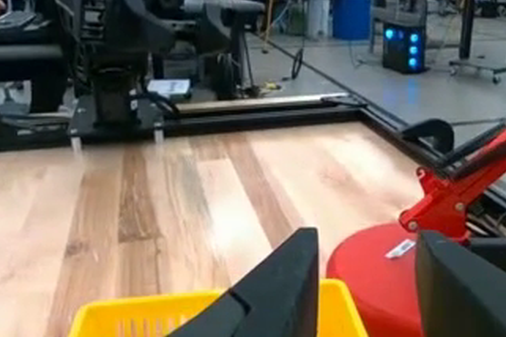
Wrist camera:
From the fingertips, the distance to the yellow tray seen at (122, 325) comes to 23.4 centimeters.
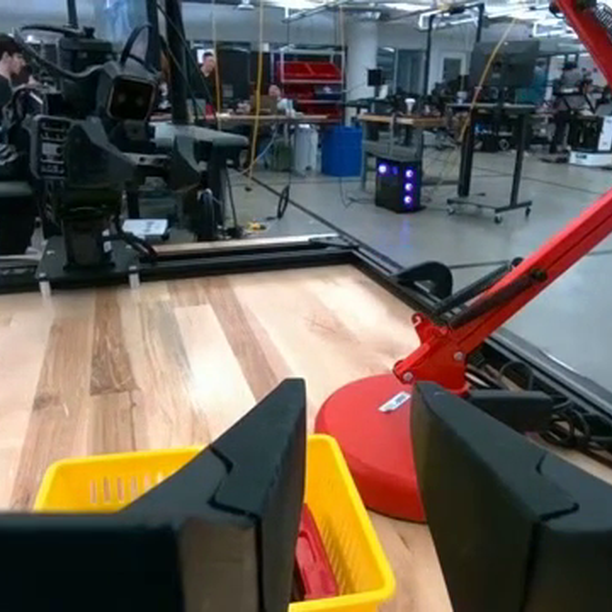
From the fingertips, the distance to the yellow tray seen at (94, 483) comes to 23.4 centimeters.
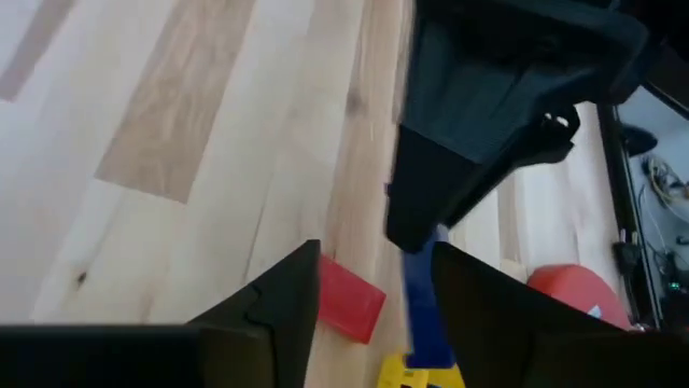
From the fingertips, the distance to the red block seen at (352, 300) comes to 11.7 centimeters.
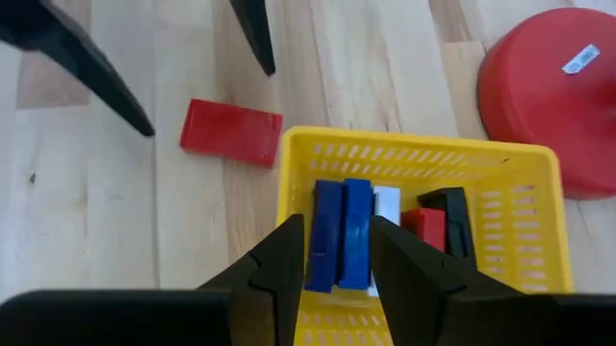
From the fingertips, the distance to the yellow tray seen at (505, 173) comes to 14.3 centimeters.
